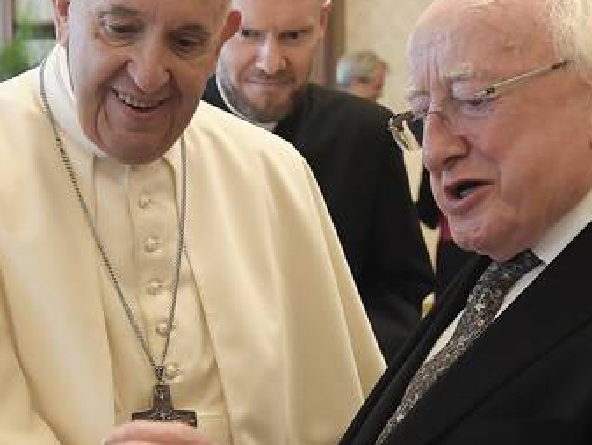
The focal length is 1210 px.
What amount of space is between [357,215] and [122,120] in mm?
1129

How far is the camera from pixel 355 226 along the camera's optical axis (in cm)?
271

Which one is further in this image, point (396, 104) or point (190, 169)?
point (396, 104)

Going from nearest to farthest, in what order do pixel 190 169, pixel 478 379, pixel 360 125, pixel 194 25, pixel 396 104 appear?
pixel 478 379, pixel 194 25, pixel 190 169, pixel 360 125, pixel 396 104

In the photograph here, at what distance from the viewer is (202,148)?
202 centimetres

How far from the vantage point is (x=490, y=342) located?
4.49ft

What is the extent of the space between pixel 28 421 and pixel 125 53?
517 mm

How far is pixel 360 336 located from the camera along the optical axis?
214 cm

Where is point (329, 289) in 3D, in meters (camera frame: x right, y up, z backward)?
(0.06, -0.11, -2.05)

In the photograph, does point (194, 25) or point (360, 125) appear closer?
point (194, 25)

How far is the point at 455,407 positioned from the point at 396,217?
1431mm

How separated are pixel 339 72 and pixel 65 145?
533 centimetres

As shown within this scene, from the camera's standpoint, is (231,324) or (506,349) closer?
(506,349)

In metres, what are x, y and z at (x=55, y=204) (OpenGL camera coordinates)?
(-0.35, 0.02, -1.80)

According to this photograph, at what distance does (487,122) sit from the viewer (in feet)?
4.59

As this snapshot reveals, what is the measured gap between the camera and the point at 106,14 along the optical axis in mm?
1583

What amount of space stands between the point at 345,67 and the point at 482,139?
5.61 metres

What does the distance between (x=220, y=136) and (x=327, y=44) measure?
8.36m

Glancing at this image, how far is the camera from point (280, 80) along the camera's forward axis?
264cm

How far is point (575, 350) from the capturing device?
1.31 meters

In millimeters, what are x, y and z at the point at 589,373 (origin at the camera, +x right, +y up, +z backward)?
(313, -161, -1274)

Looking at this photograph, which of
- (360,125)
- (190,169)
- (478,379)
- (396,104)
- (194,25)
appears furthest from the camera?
(396,104)

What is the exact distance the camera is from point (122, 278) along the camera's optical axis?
6.09 feet
